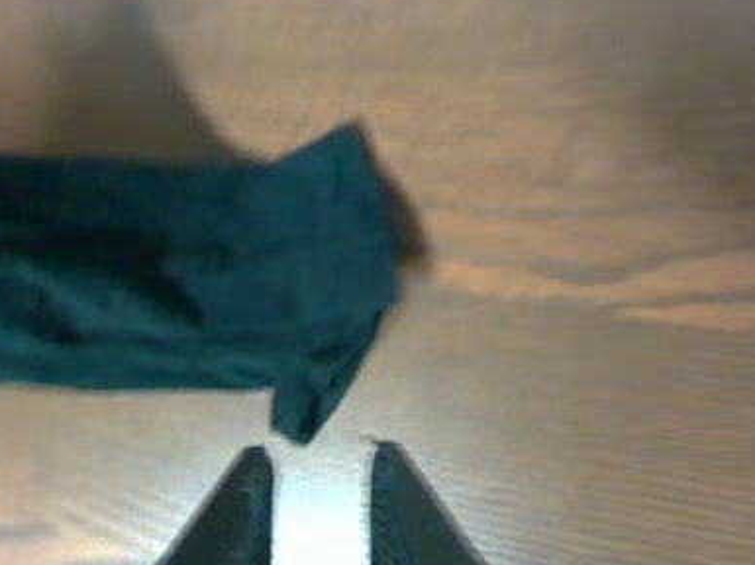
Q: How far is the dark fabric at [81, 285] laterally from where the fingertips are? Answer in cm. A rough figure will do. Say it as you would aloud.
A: Fourteen centimetres to the left.
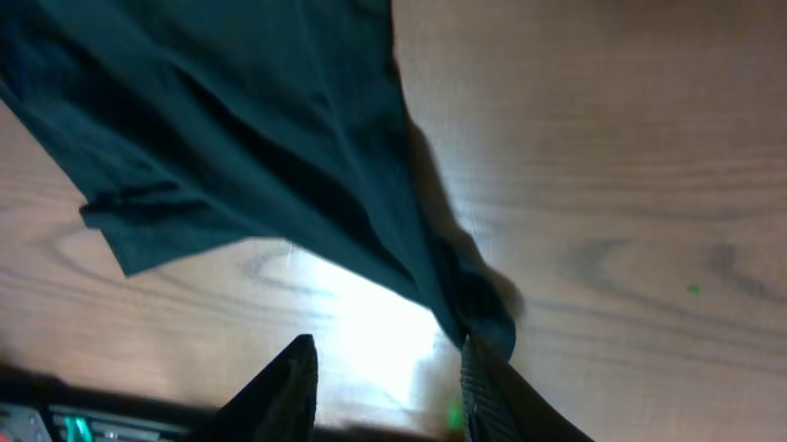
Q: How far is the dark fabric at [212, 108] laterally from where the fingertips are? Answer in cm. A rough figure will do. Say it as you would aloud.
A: Twelve centimetres to the left.
